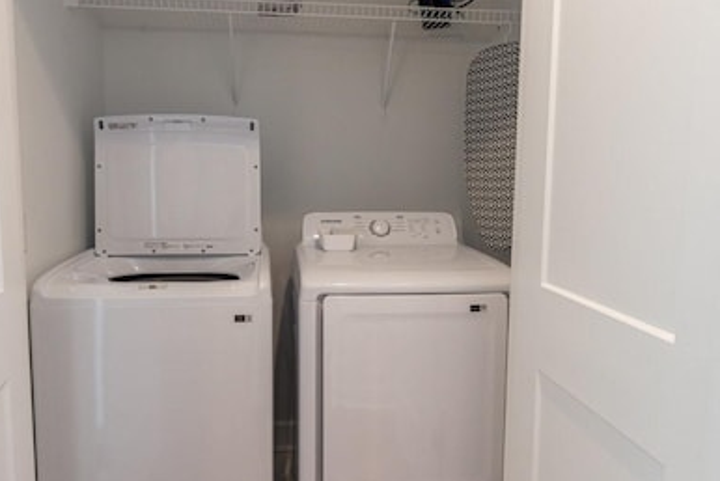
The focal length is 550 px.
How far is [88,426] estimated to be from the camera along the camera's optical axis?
144 centimetres

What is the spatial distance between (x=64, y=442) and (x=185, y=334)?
17.7 inches

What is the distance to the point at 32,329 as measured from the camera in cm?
138

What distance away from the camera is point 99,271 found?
1.70 metres

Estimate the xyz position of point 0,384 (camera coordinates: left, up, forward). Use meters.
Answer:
(0.71, -0.28, 1.01)

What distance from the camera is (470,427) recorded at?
168 centimetres

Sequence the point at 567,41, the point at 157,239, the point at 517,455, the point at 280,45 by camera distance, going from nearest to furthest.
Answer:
the point at 567,41, the point at 517,455, the point at 157,239, the point at 280,45

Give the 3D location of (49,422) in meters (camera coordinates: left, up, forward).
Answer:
(0.85, -0.50, 1.42)

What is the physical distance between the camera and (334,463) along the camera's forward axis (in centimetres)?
163

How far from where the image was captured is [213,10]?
201 cm

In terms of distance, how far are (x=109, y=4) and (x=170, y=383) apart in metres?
1.36

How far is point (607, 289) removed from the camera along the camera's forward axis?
97cm

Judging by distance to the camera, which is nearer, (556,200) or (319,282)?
(556,200)

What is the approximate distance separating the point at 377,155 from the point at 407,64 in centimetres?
41

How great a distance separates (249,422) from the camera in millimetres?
1526

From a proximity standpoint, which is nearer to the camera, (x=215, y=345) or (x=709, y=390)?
(x=709, y=390)

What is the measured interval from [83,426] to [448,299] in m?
1.08

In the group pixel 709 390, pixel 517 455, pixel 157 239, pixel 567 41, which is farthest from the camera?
pixel 157 239

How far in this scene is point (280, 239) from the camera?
2.35 m

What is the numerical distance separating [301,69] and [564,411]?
1701 millimetres

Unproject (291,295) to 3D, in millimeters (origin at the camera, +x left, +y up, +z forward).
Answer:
(286, -223, 2211)

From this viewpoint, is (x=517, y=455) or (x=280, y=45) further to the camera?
(x=280, y=45)

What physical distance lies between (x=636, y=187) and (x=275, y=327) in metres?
1.76
